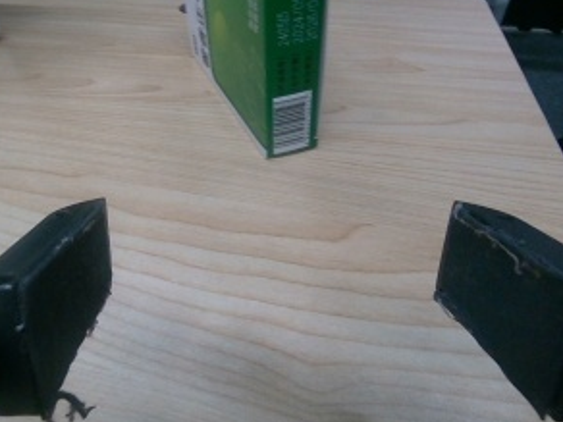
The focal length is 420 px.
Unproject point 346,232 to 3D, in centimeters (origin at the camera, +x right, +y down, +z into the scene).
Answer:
(2.6, 0.9, 17.6)

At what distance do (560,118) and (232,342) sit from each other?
5.262ft

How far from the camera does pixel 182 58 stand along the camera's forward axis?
298 millimetres

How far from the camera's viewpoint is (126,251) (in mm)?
161

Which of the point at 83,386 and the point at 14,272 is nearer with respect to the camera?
the point at 14,272

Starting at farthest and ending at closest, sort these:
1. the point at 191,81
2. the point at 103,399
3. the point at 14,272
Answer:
1. the point at 191,81
2. the point at 103,399
3. the point at 14,272

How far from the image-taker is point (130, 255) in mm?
160

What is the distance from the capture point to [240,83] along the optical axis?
21.3cm

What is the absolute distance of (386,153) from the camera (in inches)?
8.59

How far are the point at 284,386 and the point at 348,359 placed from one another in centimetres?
2.2

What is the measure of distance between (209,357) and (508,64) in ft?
0.93

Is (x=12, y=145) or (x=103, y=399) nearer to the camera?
(x=103, y=399)

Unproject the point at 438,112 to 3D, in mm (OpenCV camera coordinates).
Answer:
(89, -56, 250)

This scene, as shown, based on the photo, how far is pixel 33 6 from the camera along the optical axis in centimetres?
38.5

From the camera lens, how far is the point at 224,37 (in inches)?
8.49

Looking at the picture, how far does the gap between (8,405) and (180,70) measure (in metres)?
0.26

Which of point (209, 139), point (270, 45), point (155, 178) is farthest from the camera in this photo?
point (209, 139)

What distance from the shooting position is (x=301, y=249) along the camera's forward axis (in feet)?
0.55

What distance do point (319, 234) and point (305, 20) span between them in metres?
0.09

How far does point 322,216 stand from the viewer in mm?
182

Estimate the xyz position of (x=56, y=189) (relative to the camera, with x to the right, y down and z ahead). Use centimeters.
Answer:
(-10.6, -1.0, 18.6)

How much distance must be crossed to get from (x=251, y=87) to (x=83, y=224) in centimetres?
13.9
